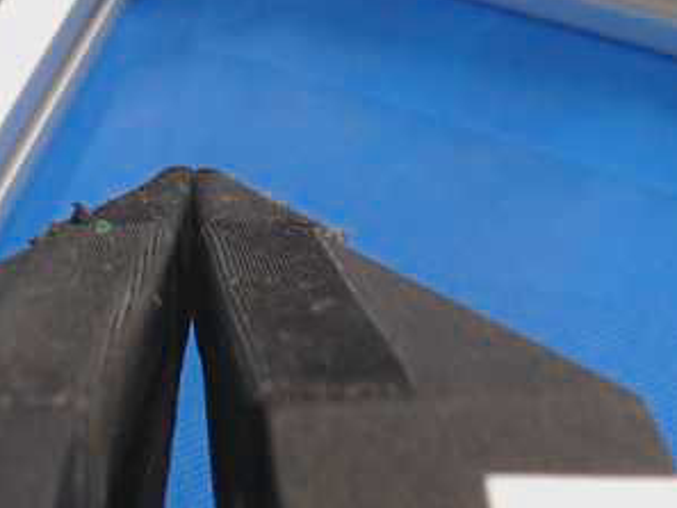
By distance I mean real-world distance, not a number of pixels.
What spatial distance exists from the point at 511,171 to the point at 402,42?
3.7 cm

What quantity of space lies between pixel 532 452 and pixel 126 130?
20.3 cm

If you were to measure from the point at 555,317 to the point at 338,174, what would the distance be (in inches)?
1.84

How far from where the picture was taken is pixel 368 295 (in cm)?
10.2

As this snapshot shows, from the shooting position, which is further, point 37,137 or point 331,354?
point 37,137

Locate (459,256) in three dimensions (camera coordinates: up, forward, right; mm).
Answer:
(0, 263, 21)

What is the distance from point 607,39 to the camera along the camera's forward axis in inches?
11.80

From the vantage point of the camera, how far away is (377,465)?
73 millimetres

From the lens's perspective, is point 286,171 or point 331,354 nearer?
point 331,354

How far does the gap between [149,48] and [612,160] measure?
0.091 meters

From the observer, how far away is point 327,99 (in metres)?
0.280

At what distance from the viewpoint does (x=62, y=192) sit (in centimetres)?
25.6

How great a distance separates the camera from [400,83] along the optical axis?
286mm

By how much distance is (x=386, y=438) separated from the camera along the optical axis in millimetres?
75

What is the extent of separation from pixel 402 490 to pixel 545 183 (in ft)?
0.687

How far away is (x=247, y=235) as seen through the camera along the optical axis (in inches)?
4.77

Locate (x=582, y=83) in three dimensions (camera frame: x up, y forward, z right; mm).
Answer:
(34, 292, 48)

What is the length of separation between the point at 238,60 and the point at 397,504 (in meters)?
0.220

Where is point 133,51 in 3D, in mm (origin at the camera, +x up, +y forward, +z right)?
(40, 280, -40)

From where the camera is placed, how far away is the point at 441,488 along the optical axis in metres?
0.072
